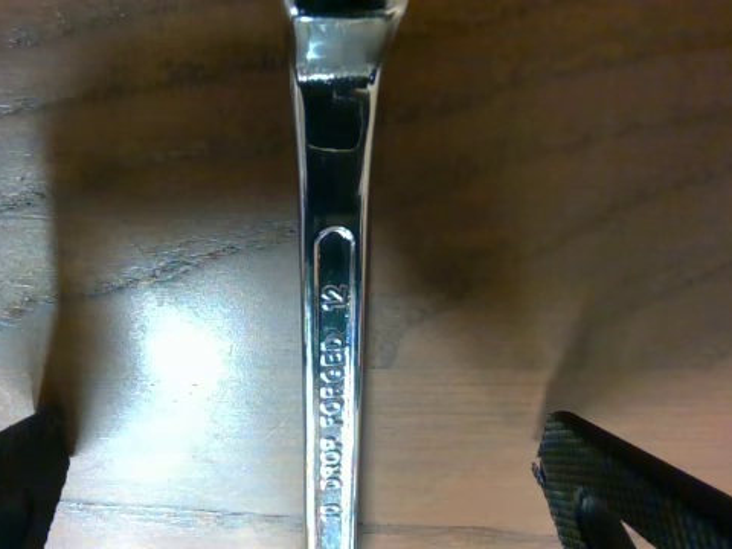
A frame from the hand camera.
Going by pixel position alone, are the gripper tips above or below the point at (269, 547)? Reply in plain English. In the frame, the gripper tips are above the point at (269, 547).
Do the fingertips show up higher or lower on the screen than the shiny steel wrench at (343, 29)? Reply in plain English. The fingertips are lower in the image.
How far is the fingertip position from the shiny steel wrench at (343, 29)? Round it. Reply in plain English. From the end effector fingertips to the shiny steel wrench at (343, 29) it is 7 centimeters.
